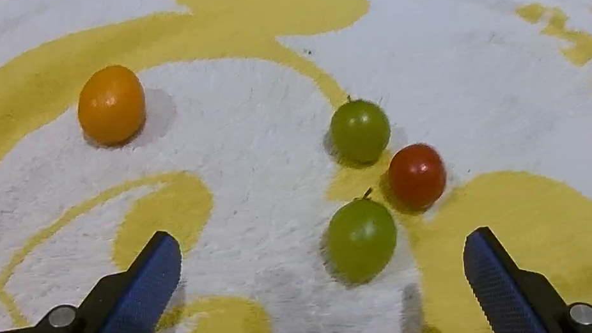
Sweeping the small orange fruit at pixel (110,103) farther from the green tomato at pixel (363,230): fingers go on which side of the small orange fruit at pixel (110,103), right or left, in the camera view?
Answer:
right
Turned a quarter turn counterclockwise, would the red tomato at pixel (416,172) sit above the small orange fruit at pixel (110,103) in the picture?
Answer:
yes
